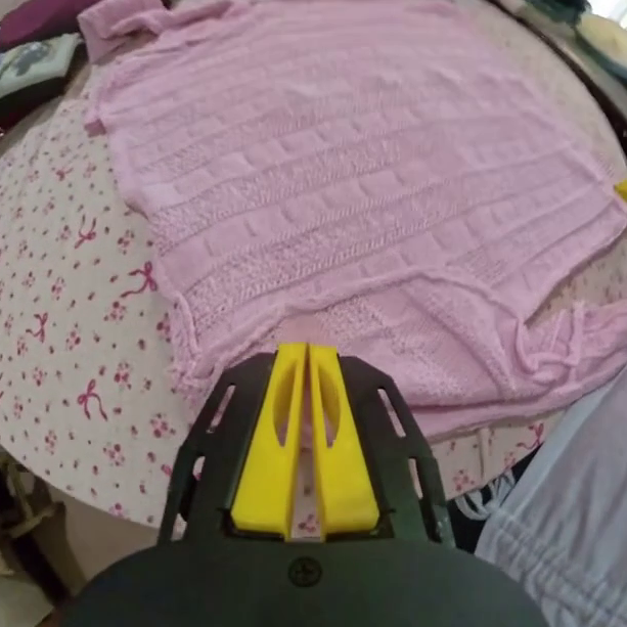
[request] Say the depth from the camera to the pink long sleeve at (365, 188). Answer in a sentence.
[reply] The estimated depth of the pink long sleeve at (365, 188) from the camera is 20.4 cm.
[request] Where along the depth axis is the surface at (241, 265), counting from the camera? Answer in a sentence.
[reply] From where the picture was taken, the surface at (241, 265) is about 18.7 cm away.
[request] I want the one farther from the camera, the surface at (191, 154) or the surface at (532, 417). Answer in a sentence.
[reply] From the camera's viewpoint, the farther of the surface at (191, 154) and the surface at (532, 417) is the surface at (191, 154).
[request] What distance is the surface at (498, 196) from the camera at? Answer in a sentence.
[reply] The range from the camera to the surface at (498, 196) is 21.6 cm.
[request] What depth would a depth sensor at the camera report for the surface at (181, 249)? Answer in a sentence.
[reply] Along the camera's viewing axis, the surface at (181, 249) is 18.7 cm out.
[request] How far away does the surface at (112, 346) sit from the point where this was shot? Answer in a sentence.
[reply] The depth of the surface at (112, 346) is 17.4 cm.
